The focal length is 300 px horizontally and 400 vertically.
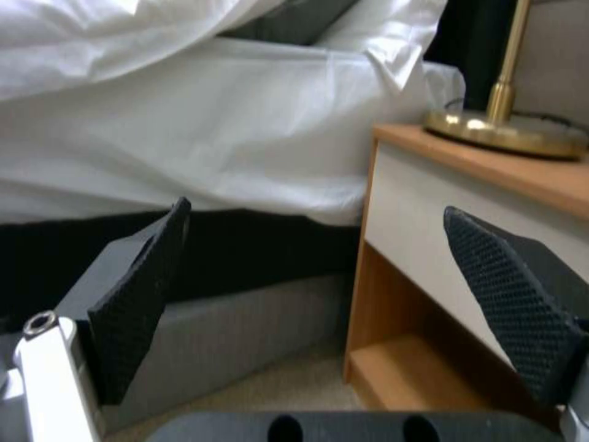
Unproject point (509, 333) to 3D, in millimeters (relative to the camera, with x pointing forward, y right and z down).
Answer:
(89, 64, 26)

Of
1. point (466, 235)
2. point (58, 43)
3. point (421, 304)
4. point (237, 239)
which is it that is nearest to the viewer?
point (466, 235)

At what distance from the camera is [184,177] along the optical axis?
449 mm

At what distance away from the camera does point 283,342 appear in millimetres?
702

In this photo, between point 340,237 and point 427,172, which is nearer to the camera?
point 427,172

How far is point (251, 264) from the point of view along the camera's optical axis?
22.55 inches

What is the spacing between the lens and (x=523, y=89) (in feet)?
1.99

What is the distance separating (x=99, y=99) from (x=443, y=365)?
0.73 m

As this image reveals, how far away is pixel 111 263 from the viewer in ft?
0.28

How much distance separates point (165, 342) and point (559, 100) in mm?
795

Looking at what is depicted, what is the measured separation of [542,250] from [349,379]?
0.65 metres

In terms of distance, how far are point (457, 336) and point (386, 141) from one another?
0.47 meters

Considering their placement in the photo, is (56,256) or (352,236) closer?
(56,256)

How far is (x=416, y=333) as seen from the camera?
0.72m

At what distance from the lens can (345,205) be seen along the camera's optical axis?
56.5 cm

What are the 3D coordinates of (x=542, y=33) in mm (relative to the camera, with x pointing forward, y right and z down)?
(573, 476, -269)

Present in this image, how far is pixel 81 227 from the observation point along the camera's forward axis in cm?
43.6

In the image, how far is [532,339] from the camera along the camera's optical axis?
0.08 meters

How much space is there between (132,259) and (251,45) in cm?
43.1

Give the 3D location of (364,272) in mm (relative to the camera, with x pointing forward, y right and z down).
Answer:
(612, 140, 81)

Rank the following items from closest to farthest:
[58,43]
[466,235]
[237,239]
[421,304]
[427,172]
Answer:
[466,235], [58,43], [427,172], [237,239], [421,304]

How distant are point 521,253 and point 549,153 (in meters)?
0.40

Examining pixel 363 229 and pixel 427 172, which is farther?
pixel 363 229
